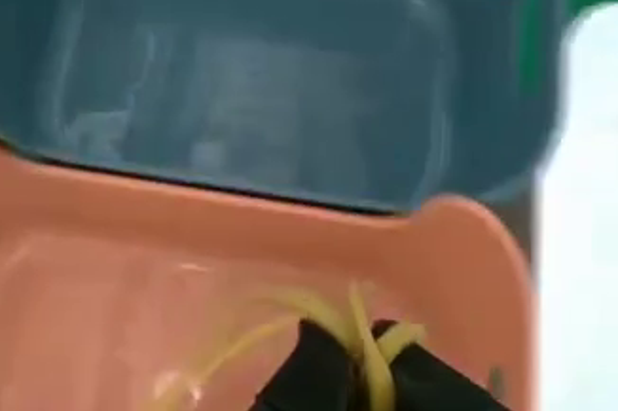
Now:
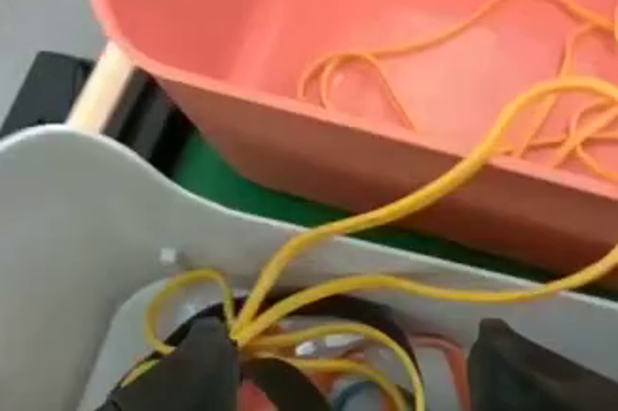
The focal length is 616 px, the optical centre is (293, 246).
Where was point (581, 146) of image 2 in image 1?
out of view
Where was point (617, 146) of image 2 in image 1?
out of view
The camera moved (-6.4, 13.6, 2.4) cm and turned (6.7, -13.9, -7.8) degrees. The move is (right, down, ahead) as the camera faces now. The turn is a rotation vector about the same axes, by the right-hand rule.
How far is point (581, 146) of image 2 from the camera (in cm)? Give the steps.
In image 1: out of view, so can't triangulate
Depth by eye ≈ 19.6 cm
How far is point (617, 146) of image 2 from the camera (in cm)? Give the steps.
In image 1: out of view, so can't triangulate
Depth by eye ≈ 19.5 cm
